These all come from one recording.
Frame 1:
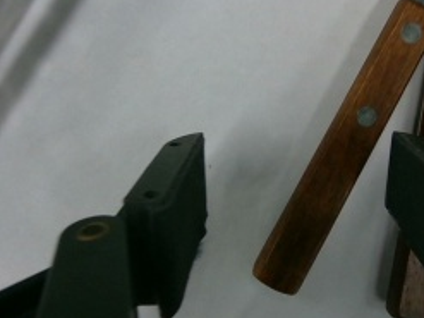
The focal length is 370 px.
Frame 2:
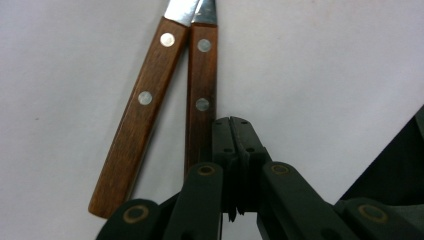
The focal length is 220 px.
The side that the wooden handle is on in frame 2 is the left.
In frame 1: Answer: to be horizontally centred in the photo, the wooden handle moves left.
